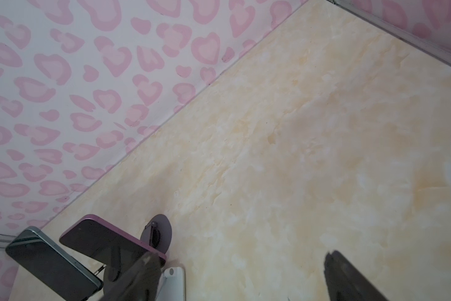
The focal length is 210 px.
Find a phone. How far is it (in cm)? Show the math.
Position in the image: (32, 249)
Endpoints: (17, 236), (89, 296)
Span in the image = √((89 − 17)² + (296 − 236)²) = 94 px
True span ≈ 14.6 cm
Distance from the camera = focal length × true span / span in the image = 210 × 14.6 / 94 = 32.6 cm
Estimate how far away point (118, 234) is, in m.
0.302
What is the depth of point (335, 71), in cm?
35.1
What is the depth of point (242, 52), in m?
0.535
